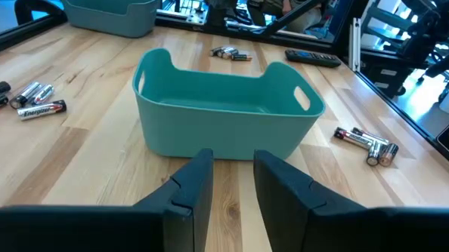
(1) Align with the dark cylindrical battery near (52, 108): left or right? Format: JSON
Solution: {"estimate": "left"}
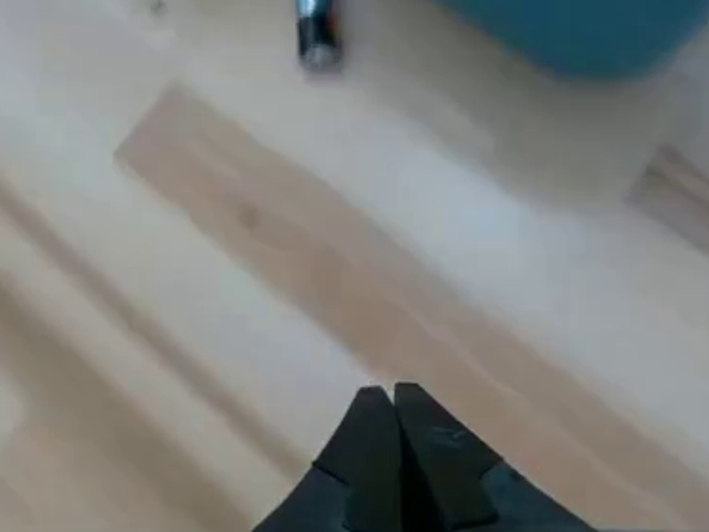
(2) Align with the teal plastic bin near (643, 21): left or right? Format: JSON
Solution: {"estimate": "right"}
